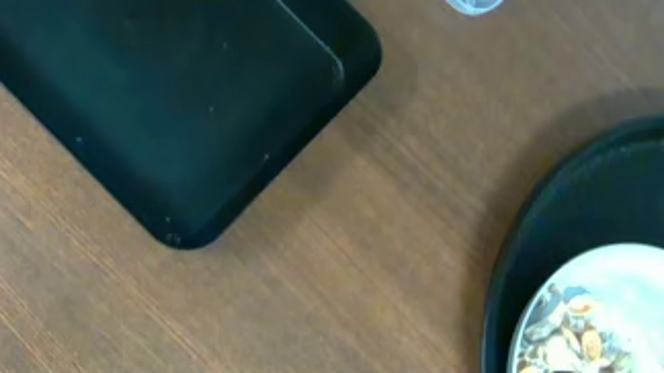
Which is closer: the spot at pixel [46, 371], the spot at pixel [365, 369]?
1. the spot at pixel [46, 371]
2. the spot at pixel [365, 369]

1. the spot at pixel [46, 371]

Is the spot at pixel [158, 371] or is the spot at pixel [470, 244] the farther one from the camera?
1. the spot at pixel [158, 371]
2. the spot at pixel [470, 244]

2. the spot at pixel [470, 244]

Estimate the camera's range to the spot at pixel [568, 359].
1. 17.6 inches
2. 25.1 inches
3. 35.8 inches

1. 17.6 inches

Estimate the real-world distance between the spot at pixel [568, 359] and the spot at pixel [470, 244].
1. 3.6 inches
2. 7.0 inches

1. 3.6 inches

What is the direct line distance between the spot at pixel [355, 48] and the spot at pixel [46, 371]?
1. 23.2 inches
2. 34.2 inches
3. 15.8 inches
4. 10.7 inches

4. 10.7 inches

Distance of the spot at pixel [568, 355] from camera < 8 inches?
1. Yes
2. No

2. No

